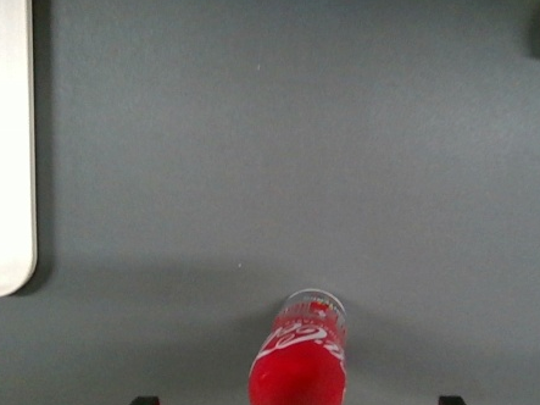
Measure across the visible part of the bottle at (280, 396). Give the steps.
Actual span ~ 4.5 cm
Edge pixels: (248, 394), (341, 402)
Apparent span = sqrt((341 - 248)**2 + (402 - 394)**2) = 93 px
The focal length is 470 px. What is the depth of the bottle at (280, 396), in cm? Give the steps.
Depth = focal length * actual span / apparent span = 470 * 4.5 / 93 = 22.7 cm
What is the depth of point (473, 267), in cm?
34.6
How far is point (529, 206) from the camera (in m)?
0.340
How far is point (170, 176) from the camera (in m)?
0.341
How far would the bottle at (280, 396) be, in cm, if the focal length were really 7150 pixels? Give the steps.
Depth = focal length * actual span / apparent span = 7150 * 4.5 / 93 = 346.0 cm
